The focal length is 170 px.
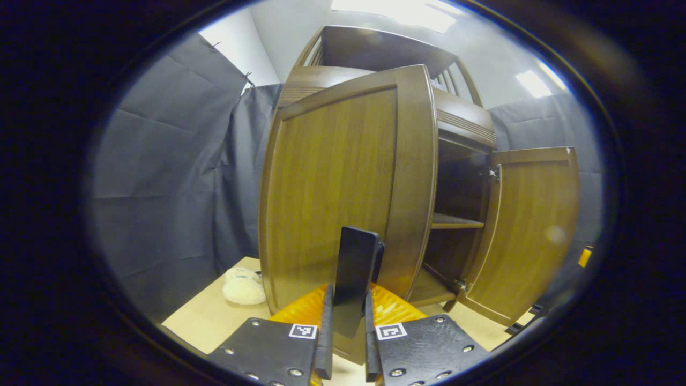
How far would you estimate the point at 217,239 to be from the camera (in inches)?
31.60

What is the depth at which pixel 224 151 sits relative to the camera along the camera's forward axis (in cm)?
80.7

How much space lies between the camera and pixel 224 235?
817 millimetres

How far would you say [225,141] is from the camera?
806mm

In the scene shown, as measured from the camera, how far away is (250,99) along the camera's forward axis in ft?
2.643

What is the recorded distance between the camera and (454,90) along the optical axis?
1.757 ft

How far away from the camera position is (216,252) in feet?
2.629

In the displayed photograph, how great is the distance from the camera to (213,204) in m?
0.793

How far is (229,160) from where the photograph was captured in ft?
2.679
